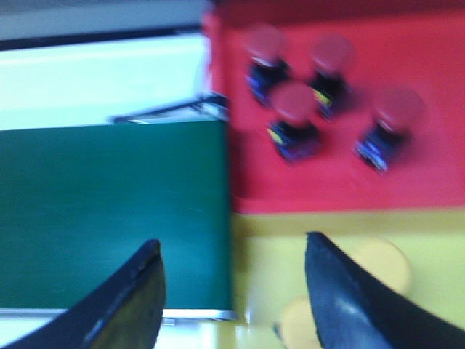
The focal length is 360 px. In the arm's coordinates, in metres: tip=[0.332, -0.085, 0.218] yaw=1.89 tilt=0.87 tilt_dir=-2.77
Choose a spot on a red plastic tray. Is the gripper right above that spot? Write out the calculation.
Red plastic tray: at (414, 50)
Where the gripper would land: (255, 328)
Error right in the image: about 0.191 m
Error up in the image: about 0.282 m
Image right, in the arm's axes = (cos(yaw), sin(yaw)) = (cos(1.89), sin(1.89)) = (-0.314, 0.949)
Image up, in the arm's axes = (-sin(yaw), cos(yaw)) = (-0.949, -0.314)
Move = error right * image right + error up * image up = 0.191 * (-0.314, 0.949) + 0.282 * (-0.949, -0.314) = (-0.328, 0.093) m
Target = tip + move = (0.332, -0.085) + (-0.328, 0.093) = (0.004, 0.008) m
Distance to move = sqrt((-0.328)^2 + 0.093^2) = 0.341 m
Lined up (within 0.02 m)? 0.341 >= 0.02, so no
